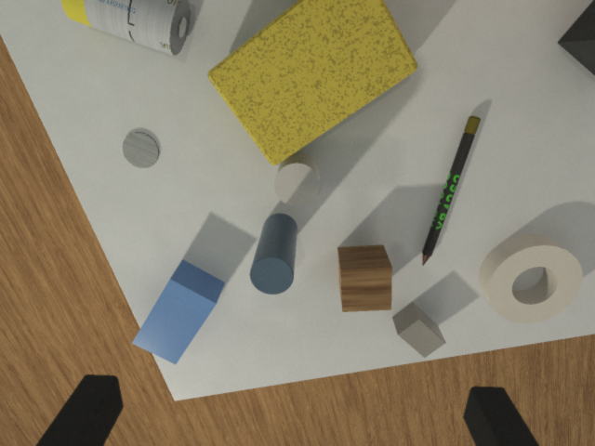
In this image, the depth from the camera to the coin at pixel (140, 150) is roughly 274 mm.
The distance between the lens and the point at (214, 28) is 244 mm.
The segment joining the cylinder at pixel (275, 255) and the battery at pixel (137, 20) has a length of 151 mm.
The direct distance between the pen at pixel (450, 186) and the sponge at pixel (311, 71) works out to 125 mm.
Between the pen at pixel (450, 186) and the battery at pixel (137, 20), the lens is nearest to the battery.
